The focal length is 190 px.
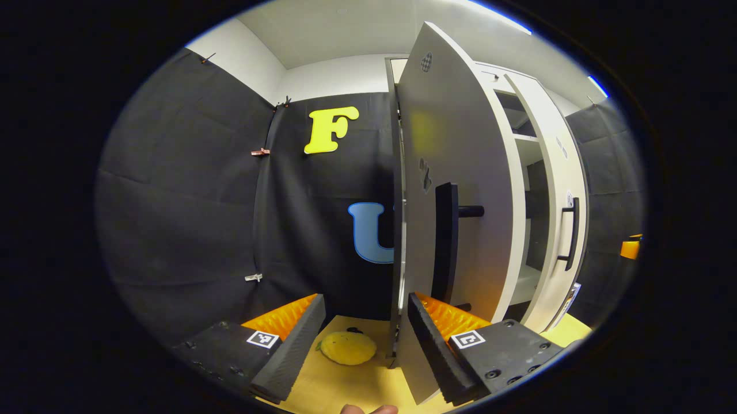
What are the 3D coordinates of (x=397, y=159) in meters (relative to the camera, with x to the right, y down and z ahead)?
(0.060, -0.117, 0.359)

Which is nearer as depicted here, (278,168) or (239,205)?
(239,205)

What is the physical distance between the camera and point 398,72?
367mm

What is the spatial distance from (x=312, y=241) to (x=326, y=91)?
1.034 metres

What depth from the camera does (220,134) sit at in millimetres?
555

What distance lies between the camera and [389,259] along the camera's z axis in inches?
33.40

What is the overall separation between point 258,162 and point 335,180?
0.450m

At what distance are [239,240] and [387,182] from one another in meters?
0.771

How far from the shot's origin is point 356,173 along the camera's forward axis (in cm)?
88.1

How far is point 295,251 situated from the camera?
86.4cm

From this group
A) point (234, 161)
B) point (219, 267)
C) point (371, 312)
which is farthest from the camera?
point (371, 312)

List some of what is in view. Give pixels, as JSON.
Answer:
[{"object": "worktop", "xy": [345, 385]}]

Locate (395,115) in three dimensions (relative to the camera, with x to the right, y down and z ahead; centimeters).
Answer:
(6.4, -24.4, 36.3)

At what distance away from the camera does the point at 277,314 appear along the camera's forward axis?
0.098 metres

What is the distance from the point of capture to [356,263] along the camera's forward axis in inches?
33.97

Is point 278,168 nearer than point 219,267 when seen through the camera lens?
No

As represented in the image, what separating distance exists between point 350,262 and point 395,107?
0.768 metres

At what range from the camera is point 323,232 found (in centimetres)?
87.6
